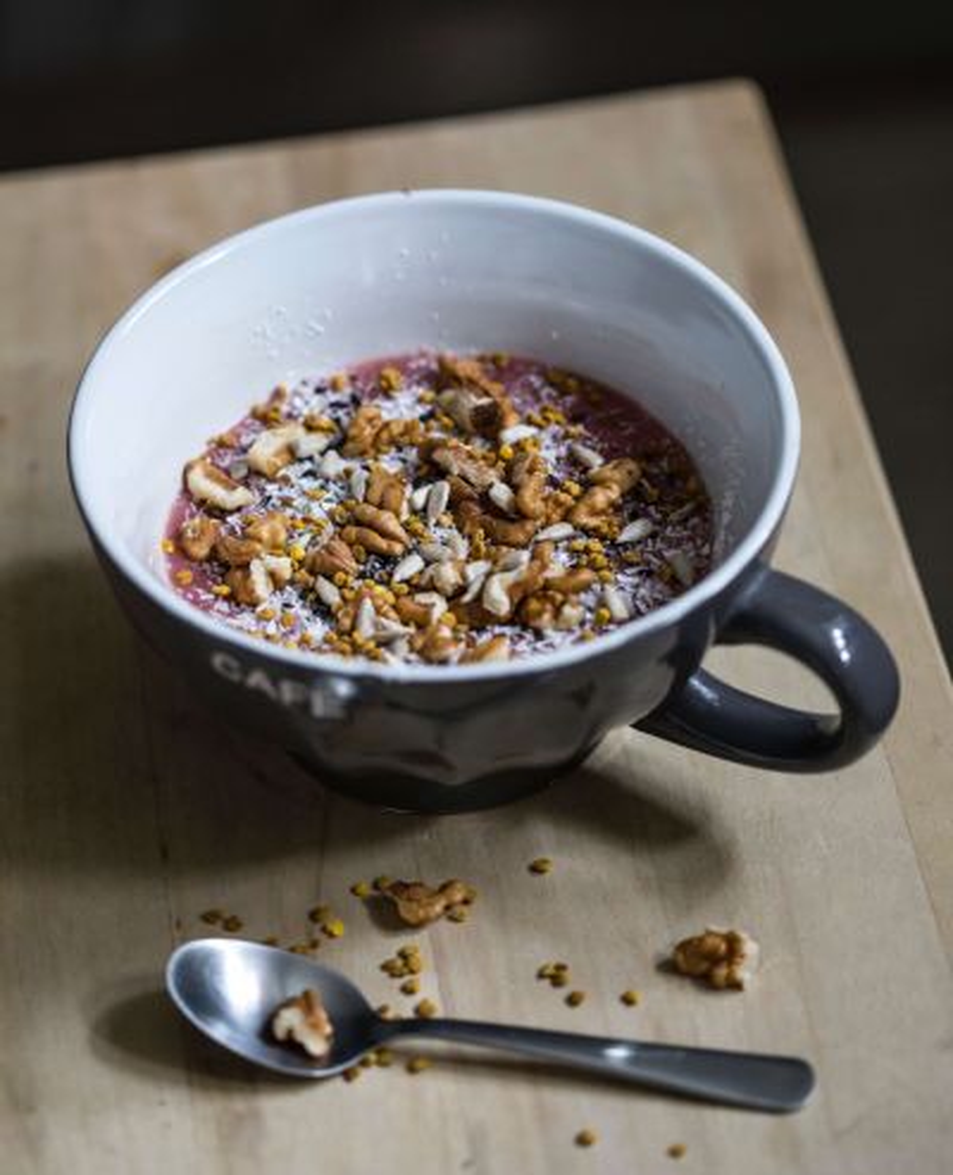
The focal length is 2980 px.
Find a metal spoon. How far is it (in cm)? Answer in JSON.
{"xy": [277, 978], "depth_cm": 58.6}
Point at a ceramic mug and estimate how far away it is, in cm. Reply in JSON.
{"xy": [520, 313], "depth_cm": 66.4}
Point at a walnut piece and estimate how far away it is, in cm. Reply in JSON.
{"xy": [427, 899], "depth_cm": 59.9}
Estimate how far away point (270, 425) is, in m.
0.657
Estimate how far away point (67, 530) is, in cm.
68.2
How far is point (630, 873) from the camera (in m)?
0.605
